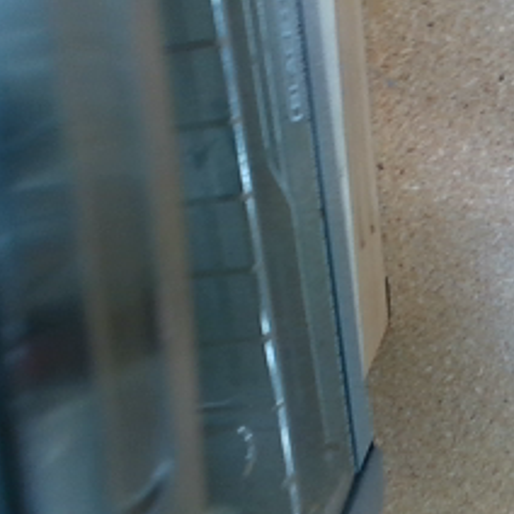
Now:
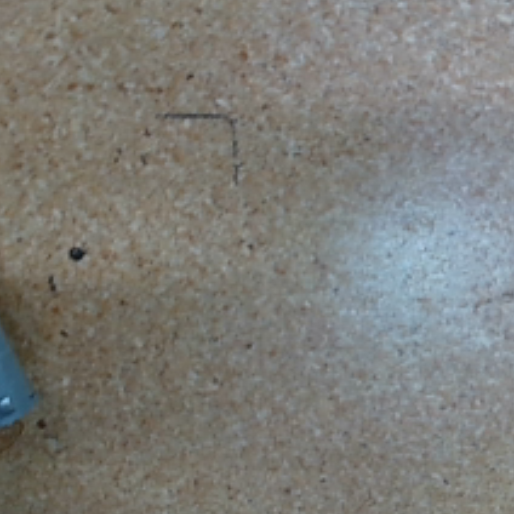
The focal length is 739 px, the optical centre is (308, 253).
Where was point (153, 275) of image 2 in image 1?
out of view
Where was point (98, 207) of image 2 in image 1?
out of view
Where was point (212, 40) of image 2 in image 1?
out of view
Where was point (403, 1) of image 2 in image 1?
out of view
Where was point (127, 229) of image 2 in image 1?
out of view
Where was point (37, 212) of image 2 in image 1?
out of view
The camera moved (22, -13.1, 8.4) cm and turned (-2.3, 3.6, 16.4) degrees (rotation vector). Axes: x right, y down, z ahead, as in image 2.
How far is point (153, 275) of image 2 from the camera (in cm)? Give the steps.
In image 1: out of view, so can't triangulate
Estimated depth ≈ 17.8 cm
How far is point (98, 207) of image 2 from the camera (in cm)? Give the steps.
In image 1: out of view, so can't triangulate
Estimated depth ≈ 17.3 cm
